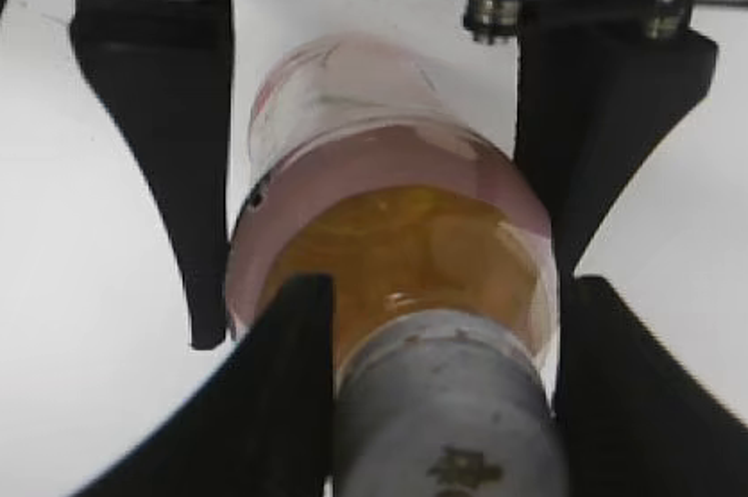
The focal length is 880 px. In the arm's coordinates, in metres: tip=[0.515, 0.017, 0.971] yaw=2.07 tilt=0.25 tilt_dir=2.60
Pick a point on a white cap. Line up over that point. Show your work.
White cap: at (451, 494)
Going straight down, the gripper lands at: (450, 350)
Offset right in the image ≈ -0.006 m
Offset up in the image ≈ -0.003 m
Image right, in the arm's axes = (cos(yaw), sin(yaw)) = (cos(2.07), sin(2.07)) = (-0.479, 0.878)
Image up, in the arm's axes = (-sin(yaw), cos(yaw)) = (-0.878, -0.479)
Move = offset right × image right + offset up × image up = -0.006 × (-0.479, 0.878) + (-0.003) × (-0.878, -0.479) = (0.006, -0.004) m
Goal = tip + move = (0.515, 0.017) + (0.006, -0.004) = (0.521, 0.013) m
Length of the move = √(0.006² + (-0.004)²) = 0.007 m
Lined up before the move (within 0.02 m)? 0.007 < 0.02, so yes
